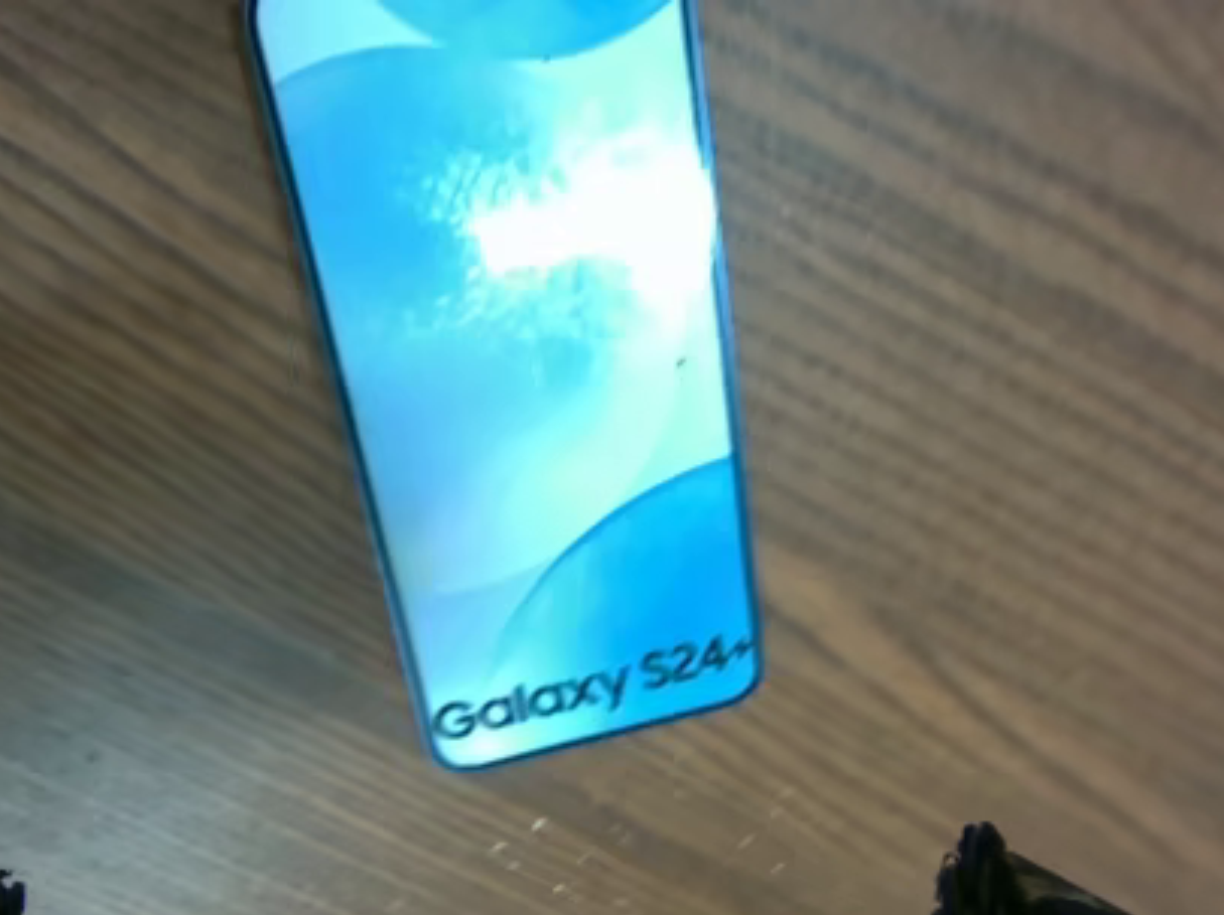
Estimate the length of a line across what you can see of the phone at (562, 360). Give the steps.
Physical span ≈ 7.5 cm
Edge pixels: (340, 386), (731, 341)
Apparent span = sqrt((731 - 340)^2 + (386 - 341)^2) = 394 px
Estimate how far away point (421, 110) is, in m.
0.168
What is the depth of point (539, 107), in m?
0.171
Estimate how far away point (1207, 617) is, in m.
0.242
